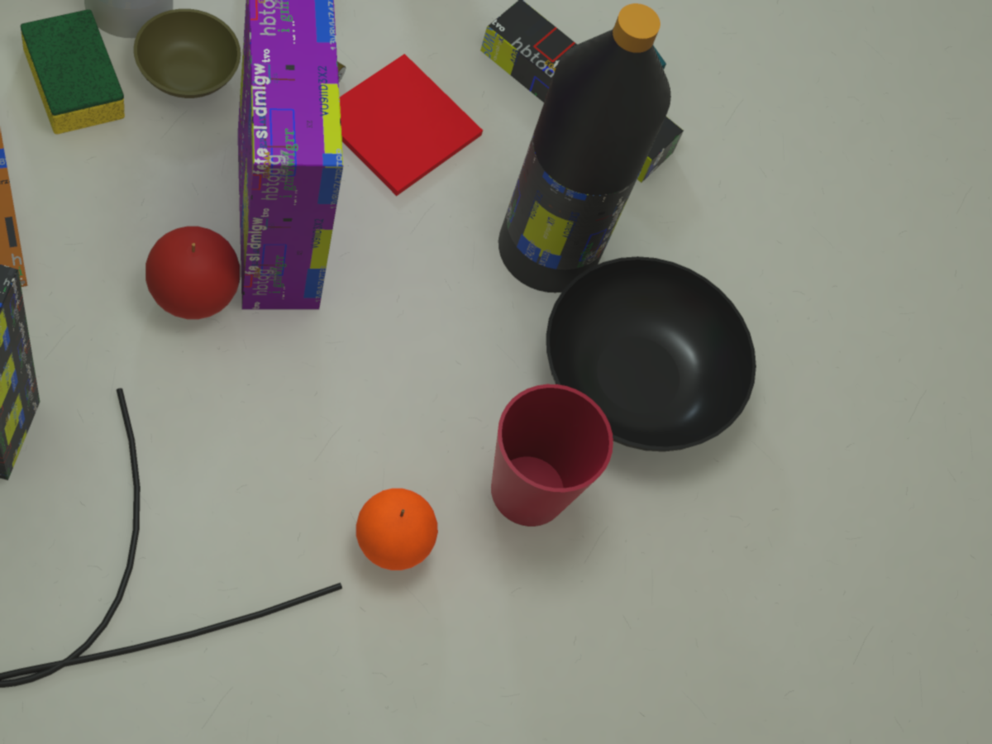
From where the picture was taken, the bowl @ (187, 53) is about 1.44 m away.
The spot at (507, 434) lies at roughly 1.28 m from the camera.
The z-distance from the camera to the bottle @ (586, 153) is 1.22 m.
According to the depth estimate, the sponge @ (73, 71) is 1.38 m from the camera.
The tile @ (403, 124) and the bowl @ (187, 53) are 0.20 m apart.
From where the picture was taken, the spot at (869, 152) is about 1.53 m away.
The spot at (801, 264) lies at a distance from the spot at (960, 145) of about 0.22 m.
